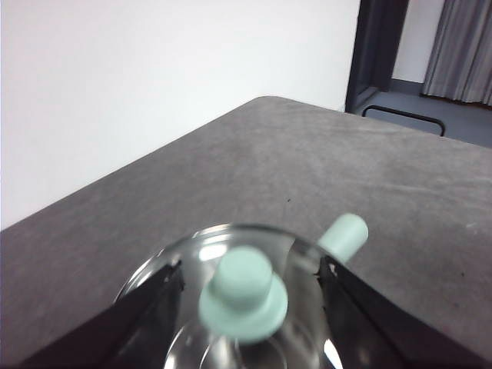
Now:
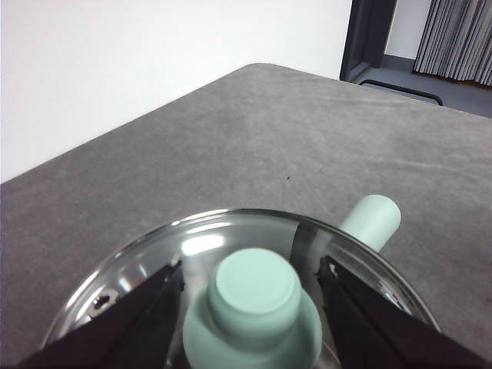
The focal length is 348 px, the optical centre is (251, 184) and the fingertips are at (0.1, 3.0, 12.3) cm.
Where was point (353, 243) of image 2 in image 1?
[322, 252]
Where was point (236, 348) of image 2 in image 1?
[231, 309]
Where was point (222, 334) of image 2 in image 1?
[223, 301]
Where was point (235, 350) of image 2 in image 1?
[231, 310]
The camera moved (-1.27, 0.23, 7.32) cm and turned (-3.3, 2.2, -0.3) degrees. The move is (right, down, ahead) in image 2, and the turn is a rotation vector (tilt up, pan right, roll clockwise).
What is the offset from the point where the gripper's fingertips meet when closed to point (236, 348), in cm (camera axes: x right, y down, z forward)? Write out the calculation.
Match in image 1: (231, 309)
Lens distortion: small
Corrected for the turn = (231, 309) rotated by (3.3, -2.2, 0.3) degrees = (217, 287)
Parallax in y = 287 - 348 = -61 px
Pixels from centre = 287 - 184 = 103 px
Depth = (focal length · move down - pixels from centre · move ahead) / parallax = (348 · 0.23 - 103 · 7.32) / (-61) = (80.04 - 753.96) / (-61) = -673.92 / (-61) = 11.0 cm
Right of the camera = (x - centre x) · depth / focal length = (236 - 251) · 11.0 / 348 = -0.5 cm
Down from the camera = (y - centre y) · depth / focal length = (348 - 184) · 11.0 / 348 = 5.2 cm
From the fingertips = (right, down, depth) - fingertips = (-0.5, 5.2, 11.0) - (0.1, 3.0, 12.3) = (-0.6, 2.2, -1.3) cm
Is that point where the fingertips would close? maybe
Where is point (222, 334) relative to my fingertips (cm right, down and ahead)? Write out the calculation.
Match in image 1: (223, 301)
Lens distortion: small
Corrected for the turn = (223, 301) rotated by (3.3, -2.2, 0.3) degrees = (210, 279)
Parallax in y = 279 - 334 = -55 px
Pixels from centre = 279 - 184 = 95 px
Depth = (focal length · move down - pixels from centre · move ahead) / parallax = (348 · 0.23 - 95 · 7.32) / (-55) = (80.04 - 695.4) / (-55) = -615.36 / (-55) = 11.2 cm
Right of the camera = (x - centre x) · depth / focal length = (222 - 251) · 11.2 / 348 = -0.9 cm
Down from the camera = (y - centre y) · depth / focal length = (334 - 184) · 11.2 / 348 = 4.8 cm
From the fingertips = (right, down, depth) - fingertips = (-0.9, 4.8, 11.2) - (0.1, 3.0, 12.3) = (-1.0, 1.8, -1.1) cm
Is that point where the fingertips would close? maybe
